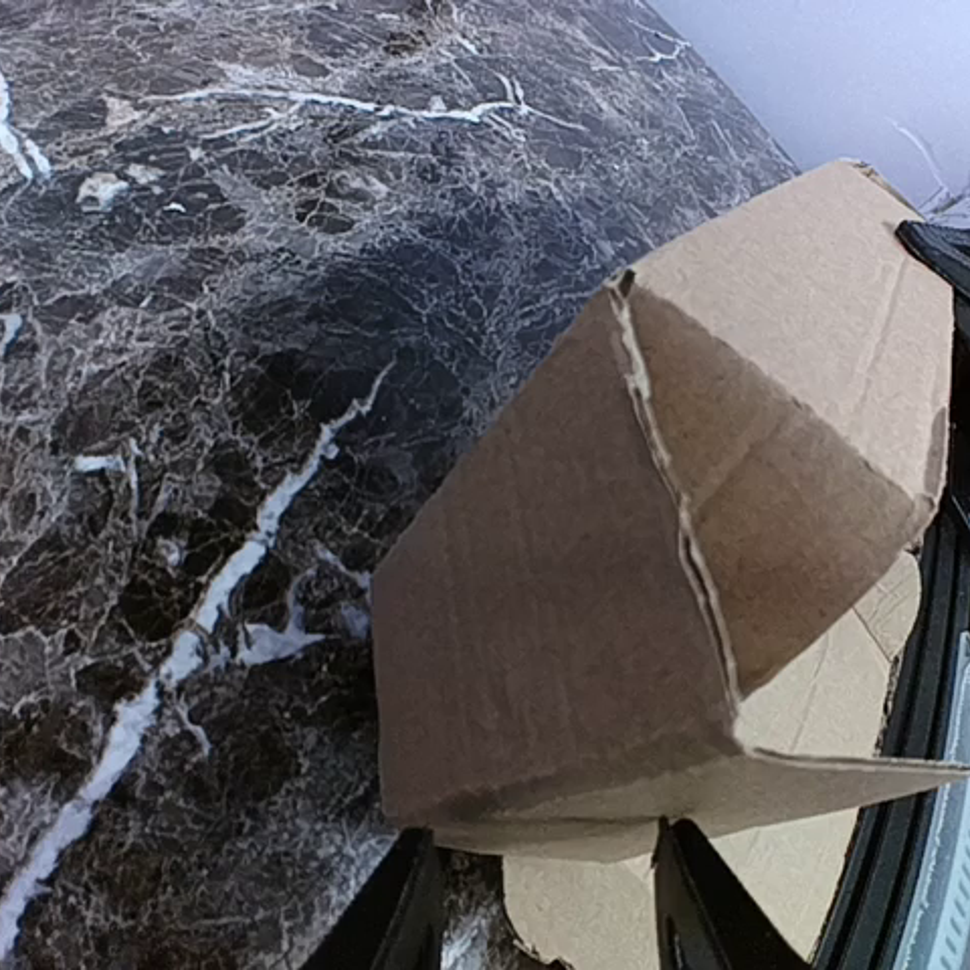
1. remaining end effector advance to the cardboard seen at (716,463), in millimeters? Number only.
12
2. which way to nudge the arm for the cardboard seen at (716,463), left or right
right
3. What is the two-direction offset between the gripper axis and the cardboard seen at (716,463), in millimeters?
right by 19, up by 57
